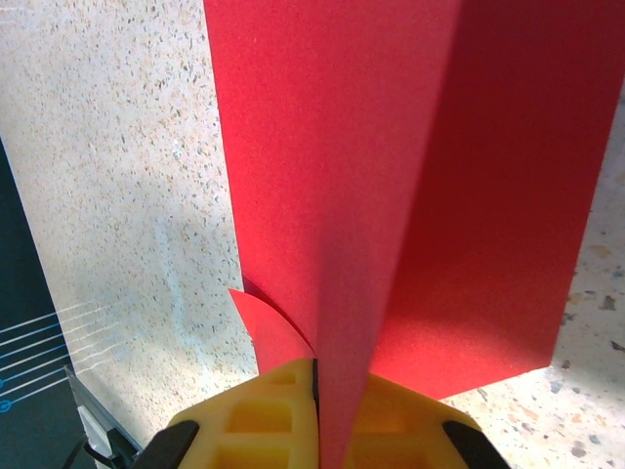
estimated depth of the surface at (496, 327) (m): 0.095
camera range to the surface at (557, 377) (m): 0.090
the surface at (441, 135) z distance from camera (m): 0.087
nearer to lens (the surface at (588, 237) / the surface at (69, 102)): surface at (588, 237)
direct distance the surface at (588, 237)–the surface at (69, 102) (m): 0.322
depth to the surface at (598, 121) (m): 0.071
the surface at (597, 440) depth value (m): 0.088
